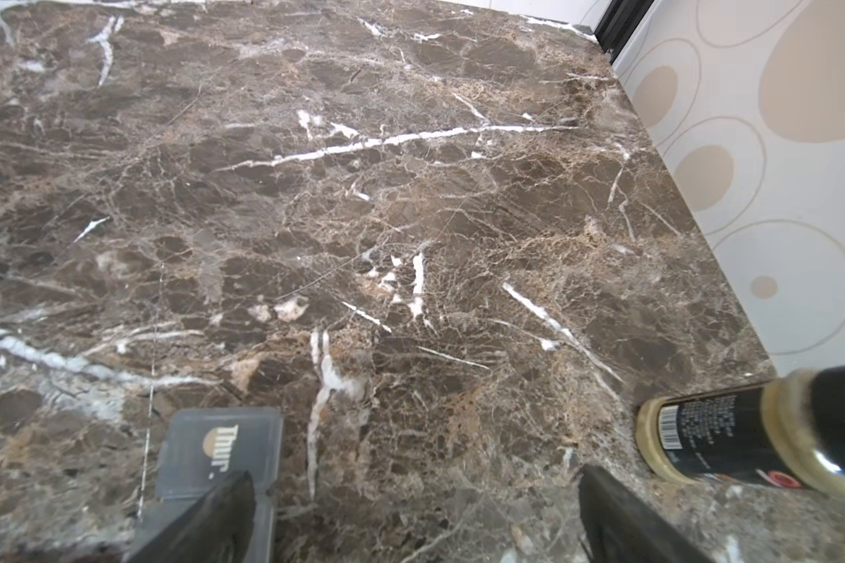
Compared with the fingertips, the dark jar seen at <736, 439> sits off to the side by 127 mm right.
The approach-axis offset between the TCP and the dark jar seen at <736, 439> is 34 mm.
